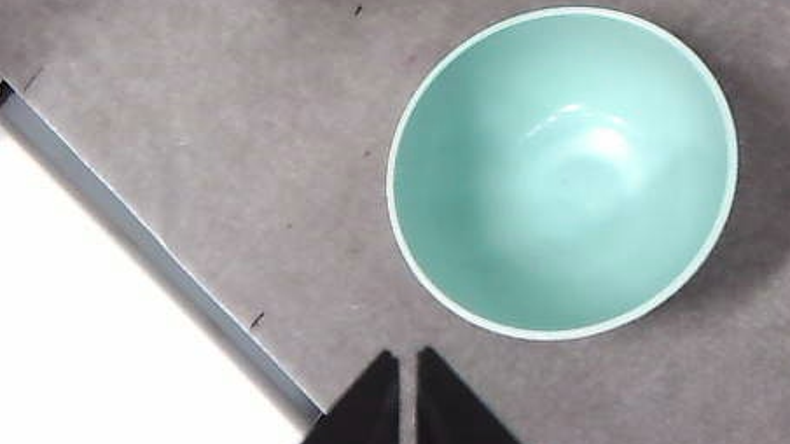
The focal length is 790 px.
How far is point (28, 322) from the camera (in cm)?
41.4
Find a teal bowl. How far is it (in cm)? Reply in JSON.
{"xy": [561, 172], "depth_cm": 32.6}
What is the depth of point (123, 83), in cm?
44.1
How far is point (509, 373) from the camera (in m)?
0.314
